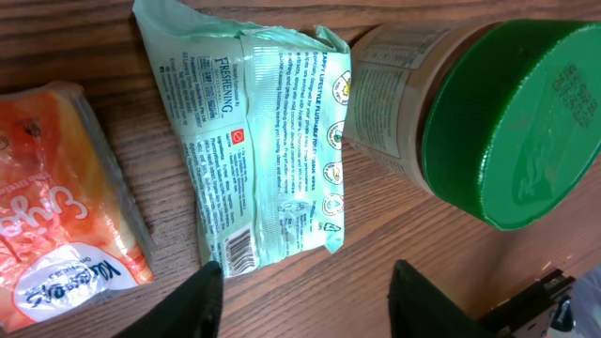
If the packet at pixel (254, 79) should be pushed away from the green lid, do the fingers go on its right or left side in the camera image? right
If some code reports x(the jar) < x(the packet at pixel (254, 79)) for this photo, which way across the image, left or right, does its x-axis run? left
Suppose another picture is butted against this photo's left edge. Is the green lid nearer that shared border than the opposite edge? no
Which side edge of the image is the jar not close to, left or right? left
